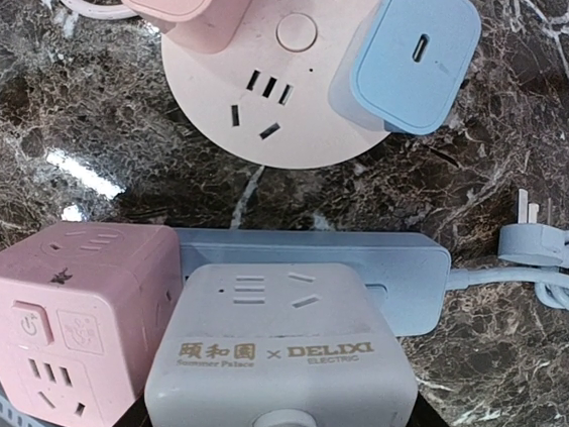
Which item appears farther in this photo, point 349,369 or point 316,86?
point 316,86

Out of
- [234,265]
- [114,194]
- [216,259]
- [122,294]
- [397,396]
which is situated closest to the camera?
[397,396]

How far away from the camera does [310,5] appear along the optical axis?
4.29 inches

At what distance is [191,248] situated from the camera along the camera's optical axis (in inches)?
5.23

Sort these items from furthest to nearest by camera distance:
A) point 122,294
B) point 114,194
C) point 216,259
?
1. point 114,194
2. point 216,259
3. point 122,294

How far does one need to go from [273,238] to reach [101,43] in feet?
0.408

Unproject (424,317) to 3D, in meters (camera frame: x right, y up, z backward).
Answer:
(0.063, -0.047, -0.142)

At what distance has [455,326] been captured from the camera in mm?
175

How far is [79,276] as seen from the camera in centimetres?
8.2

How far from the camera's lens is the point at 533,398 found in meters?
0.197

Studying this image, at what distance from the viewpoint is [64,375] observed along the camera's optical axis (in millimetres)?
81

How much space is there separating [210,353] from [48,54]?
169 mm

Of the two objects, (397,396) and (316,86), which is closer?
(397,396)

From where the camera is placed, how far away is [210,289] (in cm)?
9.1

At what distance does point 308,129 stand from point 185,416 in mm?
98

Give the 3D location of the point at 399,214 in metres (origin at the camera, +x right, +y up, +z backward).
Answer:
(0.054, 0.000, -0.159)

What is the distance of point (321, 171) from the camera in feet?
0.503

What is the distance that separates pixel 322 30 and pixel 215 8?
1.89 inches

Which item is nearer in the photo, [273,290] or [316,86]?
[273,290]

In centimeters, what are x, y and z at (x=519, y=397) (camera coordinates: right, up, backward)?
(17.8, -13.9, -19.5)

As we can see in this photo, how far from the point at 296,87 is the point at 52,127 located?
0.413ft

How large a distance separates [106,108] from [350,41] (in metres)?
0.114

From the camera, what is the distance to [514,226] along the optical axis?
141mm
